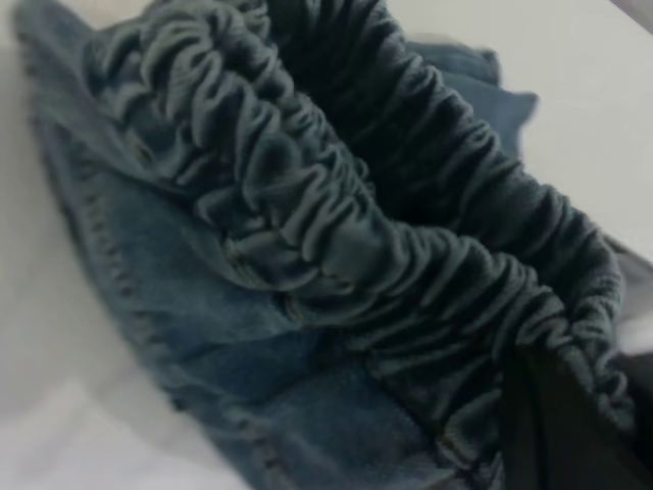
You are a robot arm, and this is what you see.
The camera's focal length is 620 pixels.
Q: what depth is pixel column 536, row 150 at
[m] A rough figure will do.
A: From the lens, pixel column 536, row 150 is about 0.55 metres away.
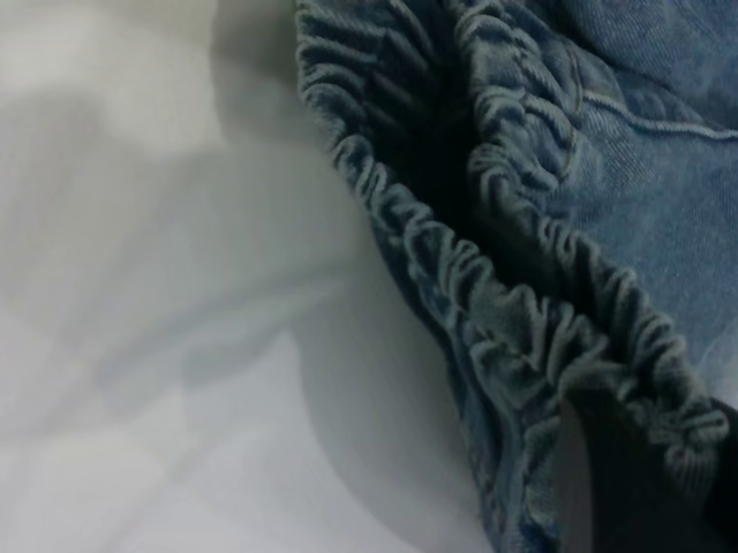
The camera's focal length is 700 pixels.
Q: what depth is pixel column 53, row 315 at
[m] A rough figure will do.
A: From the lens, pixel column 53, row 315 is about 0.18 metres away.
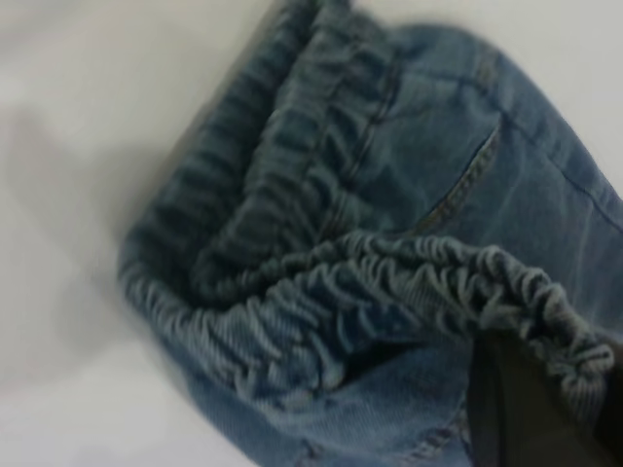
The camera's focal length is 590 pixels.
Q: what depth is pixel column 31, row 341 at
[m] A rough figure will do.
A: From the lens, pixel column 31, row 341 is about 0.19 metres away.
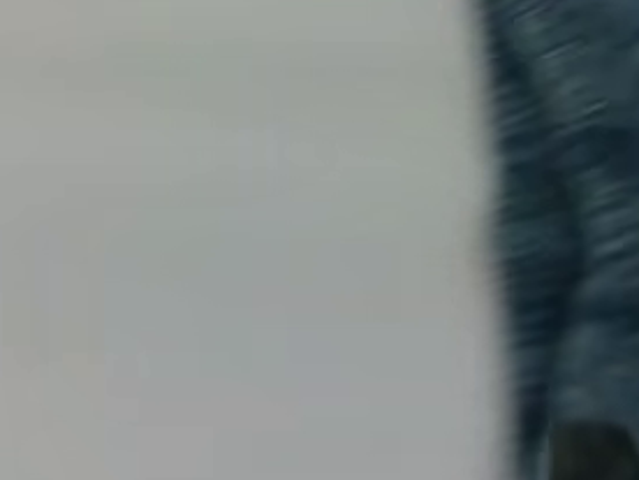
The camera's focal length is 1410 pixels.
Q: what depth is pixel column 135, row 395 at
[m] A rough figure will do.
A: From the lens, pixel column 135, row 395 is about 0.49 metres away.
